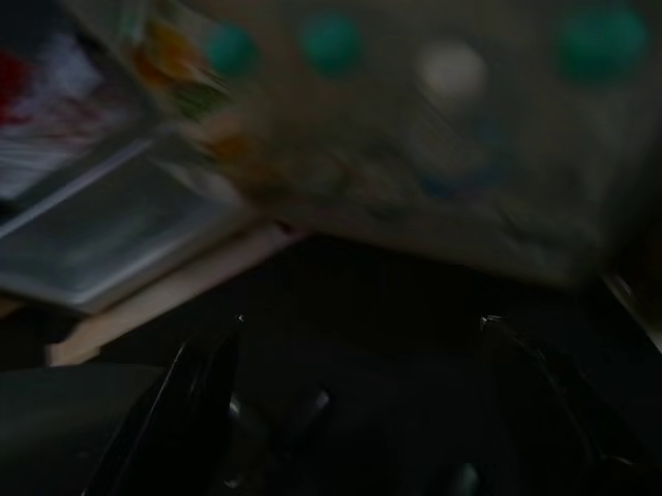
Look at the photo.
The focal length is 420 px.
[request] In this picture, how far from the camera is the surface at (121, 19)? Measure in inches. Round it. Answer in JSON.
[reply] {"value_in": 10}
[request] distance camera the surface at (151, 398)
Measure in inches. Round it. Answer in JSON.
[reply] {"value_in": 3}
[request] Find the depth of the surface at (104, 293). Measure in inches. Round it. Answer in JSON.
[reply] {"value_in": 30}
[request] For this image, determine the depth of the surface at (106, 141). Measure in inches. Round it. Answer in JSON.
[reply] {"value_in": 20}
